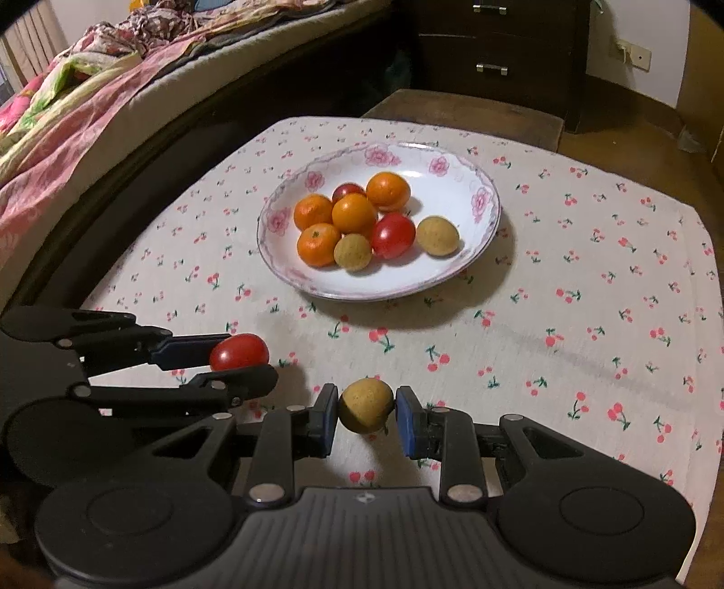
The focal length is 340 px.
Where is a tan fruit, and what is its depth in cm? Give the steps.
Pixel: (366, 405)
Opposite edges: (356, 433), (376, 378)
Span in the image = √((376 − 356)² + (433 − 378)²) = 59 px
True span ≈ 2.5 cm
Distance = focal length × true span ÷ span in the image = 340 × 2.5 ÷ 59 = 14.4 cm
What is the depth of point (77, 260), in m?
0.288
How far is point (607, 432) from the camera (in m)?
0.153
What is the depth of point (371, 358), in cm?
21.1
